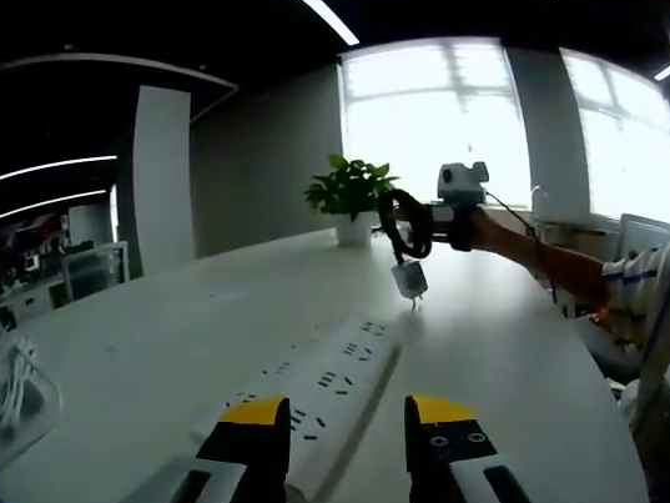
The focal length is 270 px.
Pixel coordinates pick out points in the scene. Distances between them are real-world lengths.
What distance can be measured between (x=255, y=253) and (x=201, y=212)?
2.92 meters

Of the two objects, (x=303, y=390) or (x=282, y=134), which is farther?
(x=282, y=134)

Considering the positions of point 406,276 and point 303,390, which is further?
point 406,276

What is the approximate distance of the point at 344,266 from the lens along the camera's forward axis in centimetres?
66.2

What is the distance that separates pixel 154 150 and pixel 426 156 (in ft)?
9.41

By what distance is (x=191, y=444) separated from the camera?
0.431 feet

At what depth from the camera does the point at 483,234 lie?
354 mm

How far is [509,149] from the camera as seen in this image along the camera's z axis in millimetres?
1758

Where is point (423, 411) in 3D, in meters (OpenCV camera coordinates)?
(0.035, 0.062, 0.086)

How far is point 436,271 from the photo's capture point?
1.831ft

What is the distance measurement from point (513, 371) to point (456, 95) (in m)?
2.44

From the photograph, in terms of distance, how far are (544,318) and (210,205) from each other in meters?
3.67

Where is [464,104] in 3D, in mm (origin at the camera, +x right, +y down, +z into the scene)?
(1115, -1324, 1852)

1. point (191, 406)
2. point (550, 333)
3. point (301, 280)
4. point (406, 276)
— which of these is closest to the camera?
point (191, 406)

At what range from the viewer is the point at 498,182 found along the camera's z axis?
186.6cm

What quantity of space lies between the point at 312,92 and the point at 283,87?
0.40m

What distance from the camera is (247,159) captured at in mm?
2905

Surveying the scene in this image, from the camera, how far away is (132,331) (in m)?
0.32

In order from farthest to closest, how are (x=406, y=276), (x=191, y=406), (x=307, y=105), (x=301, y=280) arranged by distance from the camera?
1. (x=307, y=105)
2. (x=301, y=280)
3. (x=406, y=276)
4. (x=191, y=406)

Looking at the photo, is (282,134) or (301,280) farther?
(282,134)

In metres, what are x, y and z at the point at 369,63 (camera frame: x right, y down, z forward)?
(0.332, -1.915, 2.148)

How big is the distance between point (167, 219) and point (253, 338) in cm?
304.6

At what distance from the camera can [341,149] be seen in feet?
8.00
